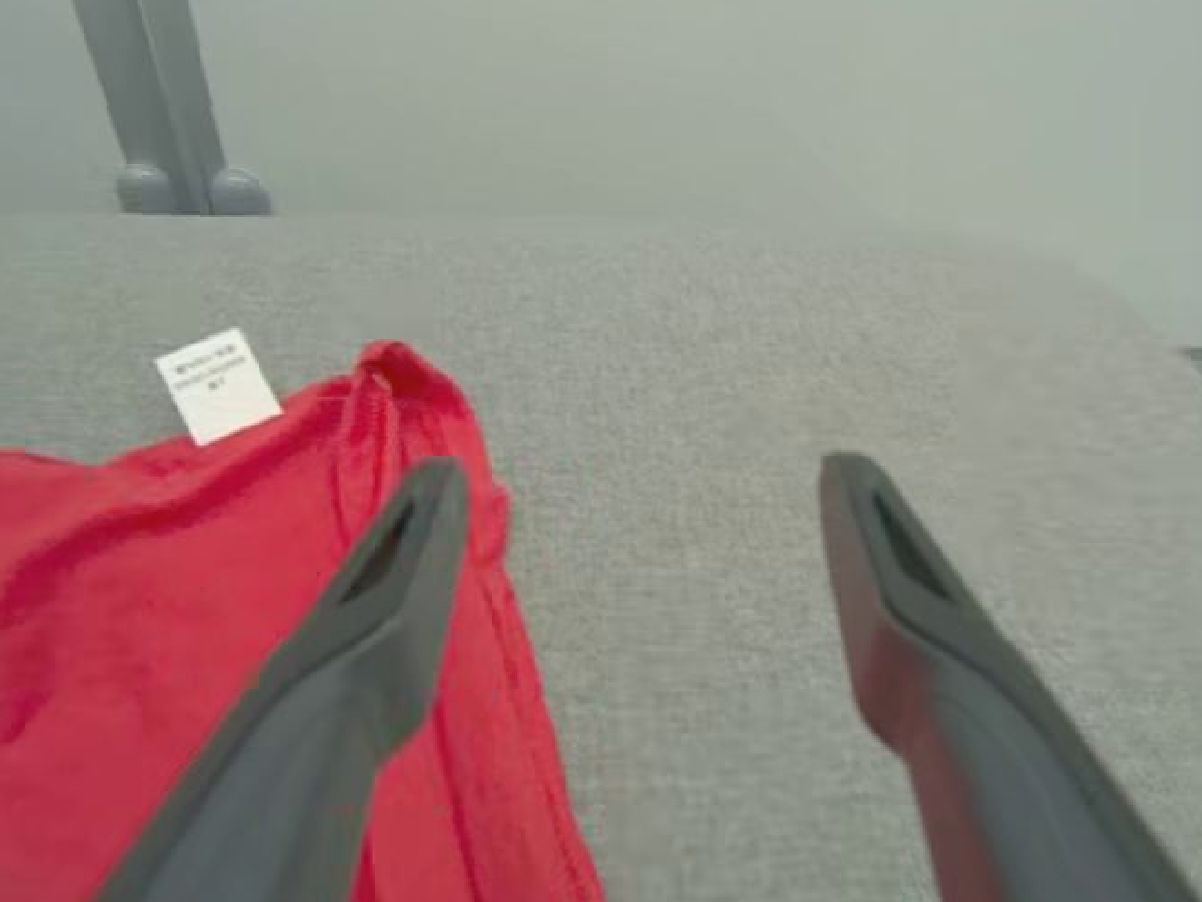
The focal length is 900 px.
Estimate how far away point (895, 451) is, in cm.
30.3
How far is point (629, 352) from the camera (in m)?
0.329
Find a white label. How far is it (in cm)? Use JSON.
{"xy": [215, 381], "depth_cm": 28.1}
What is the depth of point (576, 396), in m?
0.307
